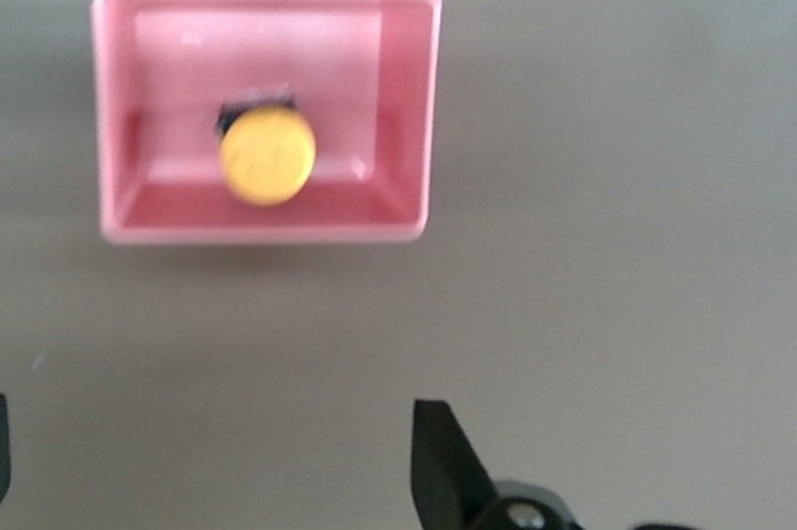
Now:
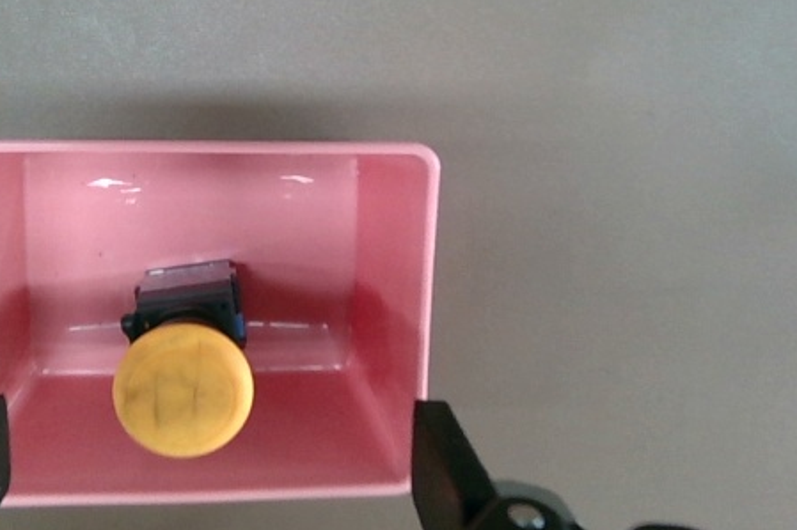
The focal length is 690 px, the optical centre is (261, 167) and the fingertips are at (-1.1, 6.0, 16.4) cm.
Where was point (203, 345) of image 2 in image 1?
[282, 121]
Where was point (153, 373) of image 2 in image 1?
[249, 139]
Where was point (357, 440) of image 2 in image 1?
[380, 212]
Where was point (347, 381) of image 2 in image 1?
[370, 185]
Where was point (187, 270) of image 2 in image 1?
[257, 95]
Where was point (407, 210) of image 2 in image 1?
[417, 40]
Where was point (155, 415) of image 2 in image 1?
[249, 169]
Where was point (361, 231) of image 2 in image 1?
[382, 65]
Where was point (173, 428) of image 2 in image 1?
[260, 178]
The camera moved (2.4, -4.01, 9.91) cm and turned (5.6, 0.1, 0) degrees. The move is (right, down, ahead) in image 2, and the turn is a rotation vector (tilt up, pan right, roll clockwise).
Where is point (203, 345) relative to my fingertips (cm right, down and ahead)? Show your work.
In image 1: (282, 121)
Lens distortion: small
With the camera's turn undone = (282, 121) rotated by (-5.6, -0.1, 0) degrees = (281, 189)
Shift in y = 189 - 345 = -156 px
Pixels from centre = 189 - 167 = 22 px
Depth = (focal length * move down - pixels from centre * move ahead) / shift = (690 * (-4.01) - 22 * 9.91) / (-156) = (-2766.9 - 218.02) / (-156) = -2984.92 / (-156) = 19.1 cm
Right of the camera = (x - centre x) * depth / focal length = (203 - 261) * 19.1 / 690 = -1.6 cm
Down from the camera = (y - centre y) * depth / focal length = (345 - 167) * 19.1 / 690 = 4.9 cm
From the fingertips = (right, down, depth) - fingertips = (-1.6, 4.9, 19.1) - (-1.1, 6.0, 16.4) = (-0.5, -1.1, 2.7) cm
Between the fingers? no
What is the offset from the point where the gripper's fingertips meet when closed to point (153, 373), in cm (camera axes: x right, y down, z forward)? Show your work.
In image 1: (249, 139)
Lens distortion: small
With the camera's turn undone = (249, 139) rotated by (-5.6, -0.1, 0) degrees = (248, 206)
Shift in y = 206 - 373 = -167 px
Pixels from centre = 206 - 167 = 39 px
Depth = (focal length * move down - pixels from centre * move ahead) / shift = (690 * (-4.01) - 39 * 9.91) / (-167) = (-2766.9 - 386.49) / (-167) = -3153.39 / (-167) = 18.9 cm
Right of the camera = (x - centre x) * depth / focal length = (153 - 261) * 18.9 / 690 = -3.0 cm
Down from the camera = (y - centre y) * depth / focal length = (373 - 167) * 18.9 / 690 = 5.6 cm
From the fingertips = (right, down, depth) - fingertips = (-3.0, 5.6, 18.9) - (-1.1, 6.0, 16.4) = (-1.9, -0.4, 2.5) cm
Between the fingers? no
